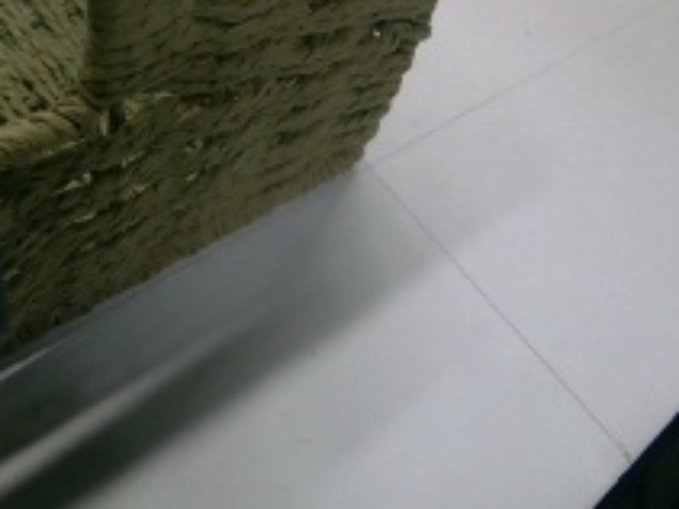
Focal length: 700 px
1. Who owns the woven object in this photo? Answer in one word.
Unknown
2. Is it the case that the surface at (x=117, y=388) is closer to the camera than the surface at (x=27, y=40)? Return a boolean.
True
3. The point seen at (x=587, y=162) vs the basket seen at (x=104, y=66): how much deeper into the scene is the first? Reply in plain English.
The camera's distance to the point seen at (x=587, y=162) is greater than its distance to the basket seen at (x=104, y=66) by 13.8 cm.
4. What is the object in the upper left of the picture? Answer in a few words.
A woven basket
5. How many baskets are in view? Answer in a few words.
Just one
